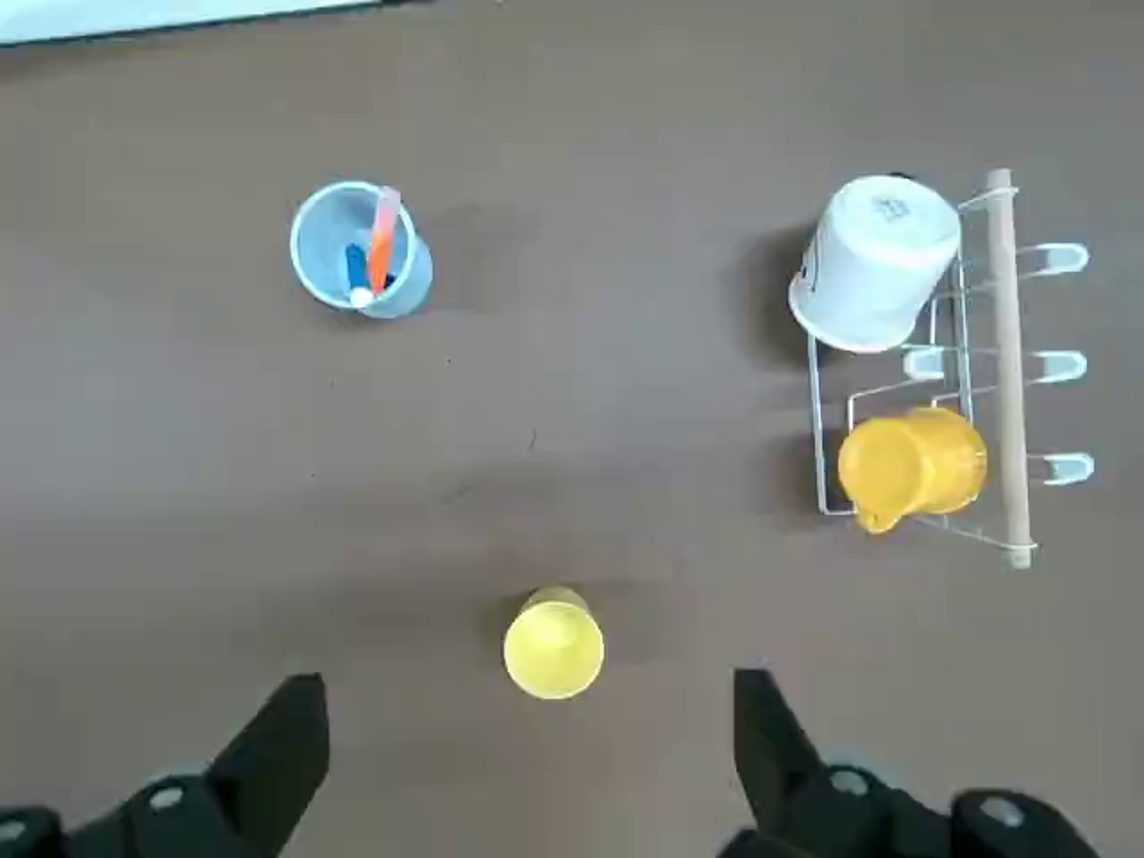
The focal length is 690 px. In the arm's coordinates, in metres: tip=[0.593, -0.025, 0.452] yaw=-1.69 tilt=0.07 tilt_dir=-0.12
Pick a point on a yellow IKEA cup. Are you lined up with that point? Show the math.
Yellow IKEA cup: pixel (916, 463)
Where the gripper would land: (566, 472)
Gap right in the picture ≈ 0.224 m
Gap up in the picture ≈ 0.020 m
Picture right, in the arm's axes = (cos(yaw), sin(yaw)) = (cos(-1.69), sin(-1.69)) = (-0.119, -0.993)
Picture up, in the arm's axes = (-sin(yaw), cos(yaw)) = (0.993, -0.119)
Move = gap right · picture right + gap up · picture up = 0.224 · (-0.119, -0.993) + 0.020 · (0.993, -0.119) = (-0.007, -0.225) m
Target = tip + move = (0.593, -0.025) + (-0.007, -0.225) = (0.586, -0.250) m
Distance to move = √((-0.007)² + (-0.225)²) = 0.225 m
Lined up (within 0.02 m)? 0.225 ≥ 0.02, so no
